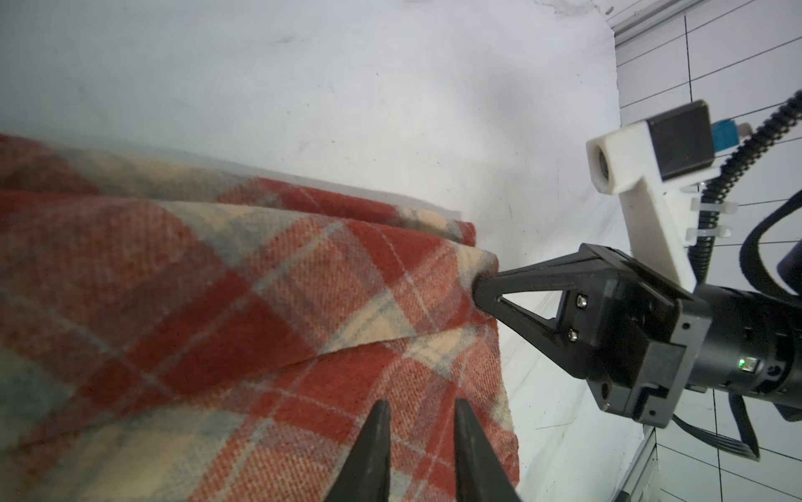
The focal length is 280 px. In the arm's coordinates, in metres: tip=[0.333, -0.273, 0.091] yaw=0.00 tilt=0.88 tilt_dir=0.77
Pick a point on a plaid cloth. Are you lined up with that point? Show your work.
Plaid cloth: pixel (218, 309)
Going straight down, the gripper lands at: (335, 370)
Offset right in the image ≈ -0.051 m
Offset up in the image ≈ 0.031 m
Image right, in the arm's axes = (cos(yaw), sin(yaw)) = (cos(0.00), sin(0.00)) = (1.000, 0.000)
Image up, in the arm's axes = (-sin(yaw), cos(yaw)) = (0.000, 1.000)
Move = offset right * image right + offset up * image up = -0.051 * (1.000, 0.000) + 0.031 * (0.000, 1.000) = (-0.051, 0.031) m
Goal = tip + move = (0.333, -0.273) + (-0.051, 0.031) = (0.282, -0.242) m
Length of the move = sqrt((-0.051)^2 + 0.031^2) = 0.060 m
Lined up (within 0.02 m)? 0.060 >= 0.02, so no
